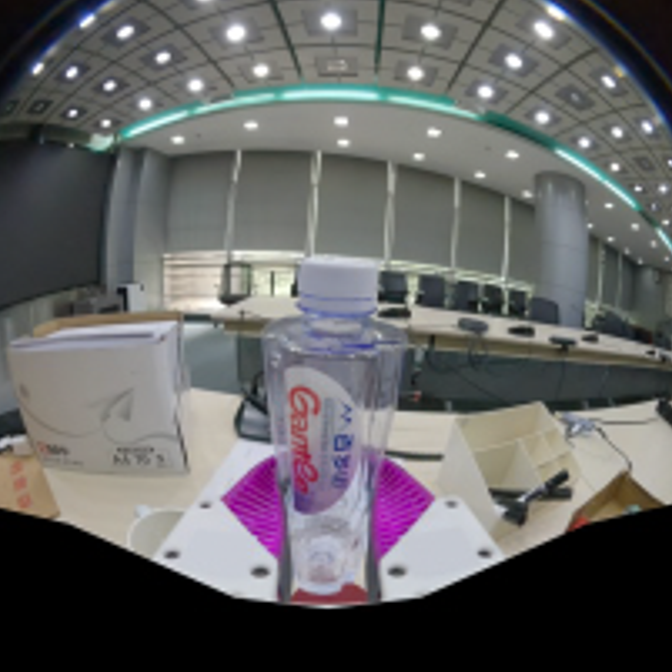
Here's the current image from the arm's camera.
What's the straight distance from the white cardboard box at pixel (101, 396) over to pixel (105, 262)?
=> about 14.4 ft
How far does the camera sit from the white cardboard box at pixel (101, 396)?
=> about 0.9 ft
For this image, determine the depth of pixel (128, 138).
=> about 8.6 ft
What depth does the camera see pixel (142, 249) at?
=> about 12.3 ft
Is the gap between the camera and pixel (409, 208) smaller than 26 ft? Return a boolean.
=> true
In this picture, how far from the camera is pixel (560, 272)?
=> about 10.7 ft
